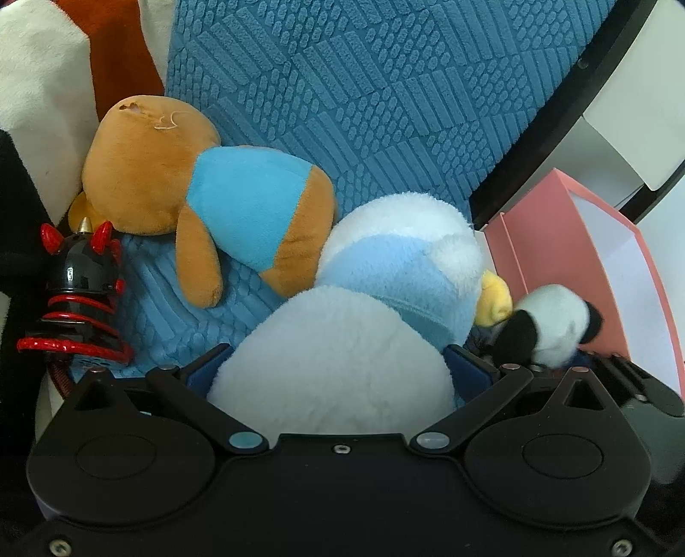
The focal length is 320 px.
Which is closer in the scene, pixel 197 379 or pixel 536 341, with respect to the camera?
pixel 197 379

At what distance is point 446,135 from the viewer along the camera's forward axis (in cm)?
28.2

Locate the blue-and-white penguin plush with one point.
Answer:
(385, 274)

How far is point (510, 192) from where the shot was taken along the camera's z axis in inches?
12.27

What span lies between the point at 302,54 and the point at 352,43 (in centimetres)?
4.3

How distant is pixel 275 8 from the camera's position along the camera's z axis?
0.177 metres

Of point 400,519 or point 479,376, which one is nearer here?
point 400,519

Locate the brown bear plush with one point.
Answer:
[171, 171]

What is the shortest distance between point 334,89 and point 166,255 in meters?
0.193

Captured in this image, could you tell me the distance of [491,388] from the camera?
0.269ft

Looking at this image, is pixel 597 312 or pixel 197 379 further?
pixel 597 312

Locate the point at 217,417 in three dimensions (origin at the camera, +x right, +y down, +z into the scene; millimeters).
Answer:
(-31, 34, 67)

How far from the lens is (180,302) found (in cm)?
19.8

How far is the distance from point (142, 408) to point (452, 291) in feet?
0.416

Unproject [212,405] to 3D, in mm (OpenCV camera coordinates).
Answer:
(-35, 33, 72)

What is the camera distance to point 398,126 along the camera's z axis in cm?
27.6

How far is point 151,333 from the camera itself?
18.1 centimetres

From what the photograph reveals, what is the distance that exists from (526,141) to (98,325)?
380 mm

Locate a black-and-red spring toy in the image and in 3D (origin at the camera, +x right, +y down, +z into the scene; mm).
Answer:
(81, 300), at (-147, 13, 132)

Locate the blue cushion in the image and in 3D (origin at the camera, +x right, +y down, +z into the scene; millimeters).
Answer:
(364, 85), at (14, -164, 242)

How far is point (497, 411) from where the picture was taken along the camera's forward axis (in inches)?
2.78
